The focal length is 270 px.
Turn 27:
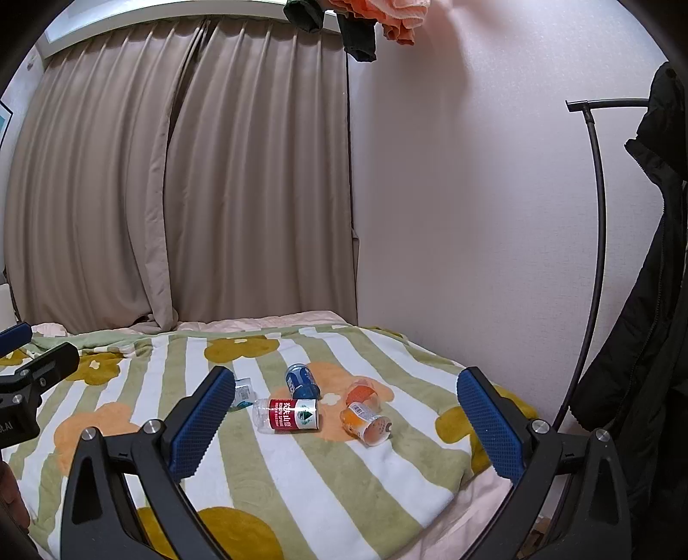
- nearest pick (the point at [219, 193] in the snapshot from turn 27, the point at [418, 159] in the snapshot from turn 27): the point at [418, 159] in the snapshot from turn 27
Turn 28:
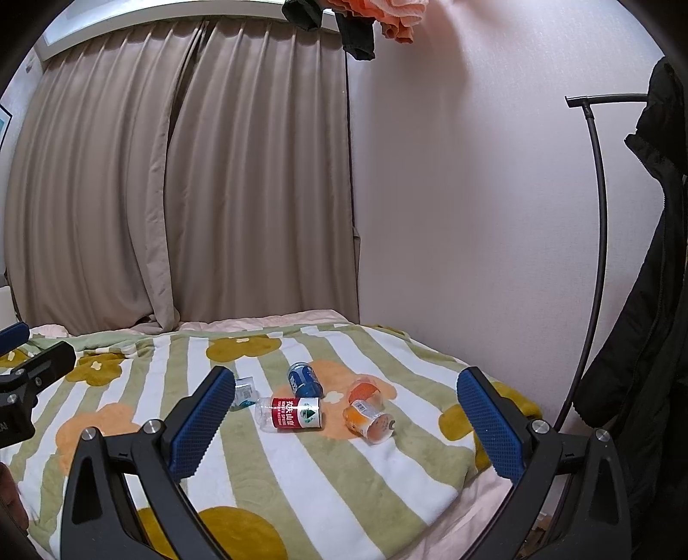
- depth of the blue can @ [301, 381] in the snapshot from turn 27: 0.55 m
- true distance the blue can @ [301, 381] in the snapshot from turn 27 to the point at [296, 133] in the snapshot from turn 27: 1.25 m
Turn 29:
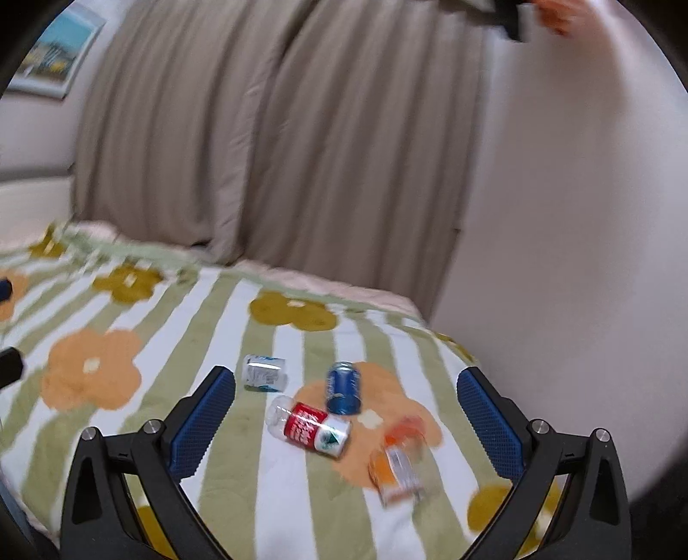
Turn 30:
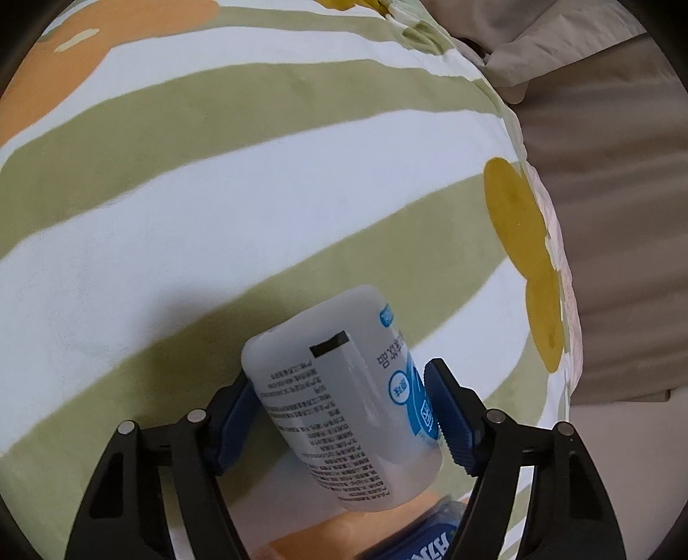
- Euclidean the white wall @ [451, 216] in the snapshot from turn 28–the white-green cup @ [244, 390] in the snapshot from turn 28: 0.80 m
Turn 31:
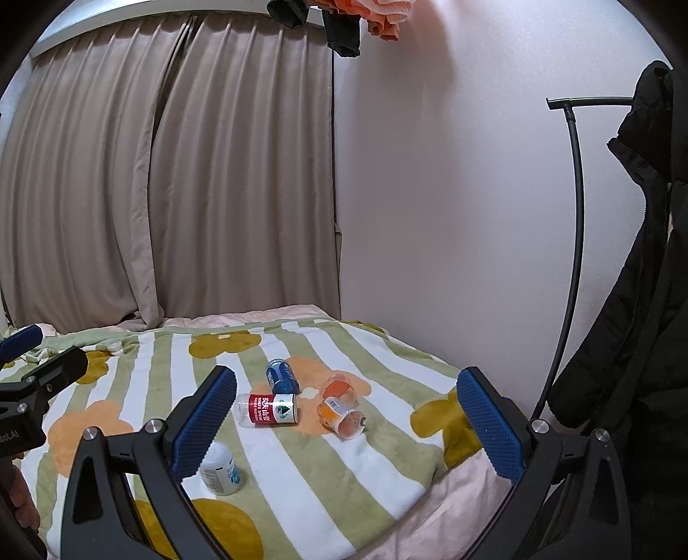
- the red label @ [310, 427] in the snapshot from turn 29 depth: 0.34 m
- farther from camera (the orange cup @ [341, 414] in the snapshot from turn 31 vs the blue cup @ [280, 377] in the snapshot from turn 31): the blue cup
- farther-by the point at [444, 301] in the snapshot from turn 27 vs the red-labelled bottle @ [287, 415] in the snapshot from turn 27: 0.45 m
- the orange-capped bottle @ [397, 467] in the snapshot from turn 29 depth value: 0.28 m
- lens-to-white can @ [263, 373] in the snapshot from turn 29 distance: 0.44 m
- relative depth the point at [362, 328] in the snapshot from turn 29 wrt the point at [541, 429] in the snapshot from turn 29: 0.62 m
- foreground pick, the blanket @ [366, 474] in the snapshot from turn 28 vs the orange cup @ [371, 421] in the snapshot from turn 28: the blanket
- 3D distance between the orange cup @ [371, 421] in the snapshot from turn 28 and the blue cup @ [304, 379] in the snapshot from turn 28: 0.21 m
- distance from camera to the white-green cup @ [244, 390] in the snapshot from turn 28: 0.52 m
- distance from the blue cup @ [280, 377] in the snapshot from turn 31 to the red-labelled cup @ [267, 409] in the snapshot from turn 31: 0.12 m
